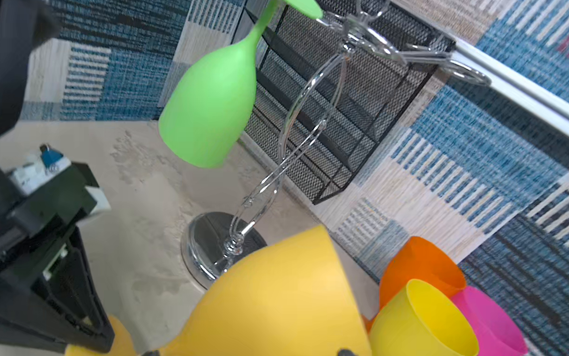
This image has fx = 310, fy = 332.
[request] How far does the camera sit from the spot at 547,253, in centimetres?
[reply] 54.6 centimetres
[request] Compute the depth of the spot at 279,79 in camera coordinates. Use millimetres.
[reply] 736 millimetres
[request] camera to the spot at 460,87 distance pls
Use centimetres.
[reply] 57.7 centimetres
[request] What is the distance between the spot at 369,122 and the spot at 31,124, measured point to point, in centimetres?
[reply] 59.0 centimetres
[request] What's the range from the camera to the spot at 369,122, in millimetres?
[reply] 646 millimetres
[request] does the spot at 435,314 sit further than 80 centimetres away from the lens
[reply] nope
